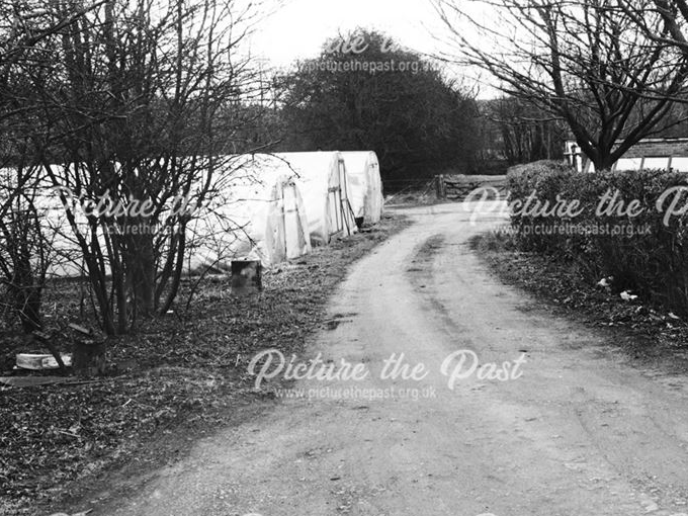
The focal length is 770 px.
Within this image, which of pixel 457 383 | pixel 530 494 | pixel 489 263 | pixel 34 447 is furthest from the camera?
pixel 489 263

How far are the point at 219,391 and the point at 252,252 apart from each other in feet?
27.4

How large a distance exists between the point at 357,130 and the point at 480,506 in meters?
36.9

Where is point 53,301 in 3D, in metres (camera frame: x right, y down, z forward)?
(-4.06, 0.59, 11.14)

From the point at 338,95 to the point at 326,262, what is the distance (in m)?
25.3

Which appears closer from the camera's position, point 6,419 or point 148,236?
point 6,419

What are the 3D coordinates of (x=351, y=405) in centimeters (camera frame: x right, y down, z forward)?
(7, 124, 664)

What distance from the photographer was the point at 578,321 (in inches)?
379

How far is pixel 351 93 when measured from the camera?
4044cm

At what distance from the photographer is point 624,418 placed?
5.76m

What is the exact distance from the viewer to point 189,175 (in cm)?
989

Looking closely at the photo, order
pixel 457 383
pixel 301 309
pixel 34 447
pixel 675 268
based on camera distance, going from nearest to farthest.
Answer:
pixel 34 447 < pixel 457 383 < pixel 675 268 < pixel 301 309

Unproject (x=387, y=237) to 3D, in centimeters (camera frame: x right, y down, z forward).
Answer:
(126, -61, 2252)

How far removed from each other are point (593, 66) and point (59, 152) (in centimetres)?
760

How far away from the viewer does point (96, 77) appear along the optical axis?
7540 millimetres

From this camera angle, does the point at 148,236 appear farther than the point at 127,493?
Yes

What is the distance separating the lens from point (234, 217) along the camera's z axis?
15.5m

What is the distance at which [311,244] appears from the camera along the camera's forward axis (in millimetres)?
20005

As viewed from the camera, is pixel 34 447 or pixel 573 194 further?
pixel 573 194

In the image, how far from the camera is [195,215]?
10313mm

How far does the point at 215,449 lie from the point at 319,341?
12.1 feet

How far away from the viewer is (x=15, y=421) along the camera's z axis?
6036 millimetres

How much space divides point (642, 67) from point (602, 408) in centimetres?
915
